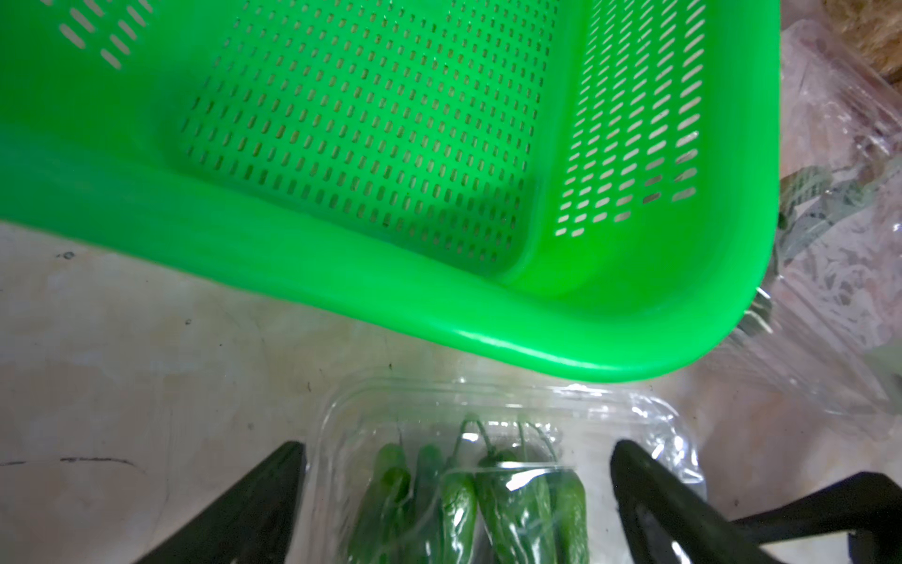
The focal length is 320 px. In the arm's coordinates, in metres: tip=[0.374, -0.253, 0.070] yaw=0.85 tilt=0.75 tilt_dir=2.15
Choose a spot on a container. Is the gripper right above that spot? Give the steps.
Container: at (411, 414)
Spot straight below the gripper: (424, 423)
Error right in the image: about -0.006 m
Error up in the image: about 0.004 m
Image right, in the arm's axes = (cos(yaw), sin(yaw)) = (cos(0.85), sin(0.85)) = (0.660, 0.751)
Image up, in the arm's axes = (-sin(yaw), cos(yaw)) = (-0.751, 0.660)
Move = error right * image right + error up * image up = -0.006 * (0.660, 0.751) + 0.004 * (-0.751, 0.660) = (-0.007, -0.002) m
New position = tip + move = (0.374, -0.253) + (-0.007, -0.002) = (0.367, -0.255) m
Length of the move = sqrt((-0.007)^2 + (-0.002)^2) = 0.007 m
Lined up (within 0.02 m)? 0.007 < 0.02, so yes
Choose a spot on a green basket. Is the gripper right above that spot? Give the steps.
Green basket: at (493, 177)
Spot straight below the gripper: (424, 423)
Error right in the image: about 0.035 m
Error up in the image: about 0.120 m
Image right, in the arm's axes = (cos(yaw), sin(yaw)) = (cos(0.85), sin(0.85)) = (0.660, 0.751)
Image up, in the arm's axes = (-sin(yaw), cos(yaw)) = (-0.751, 0.660)
Move = error right * image right + error up * image up = 0.035 * (0.660, 0.751) + 0.120 * (-0.751, 0.660) = (-0.067, 0.105) m
New position = tip + move = (0.374, -0.253) + (-0.067, 0.105) = (0.307, -0.148) m
Length of the move = sqrt((-0.067)^2 + 0.105^2) = 0.125 m
Lined up (within 0.02 m)? 0.125 >= 0.02, so no
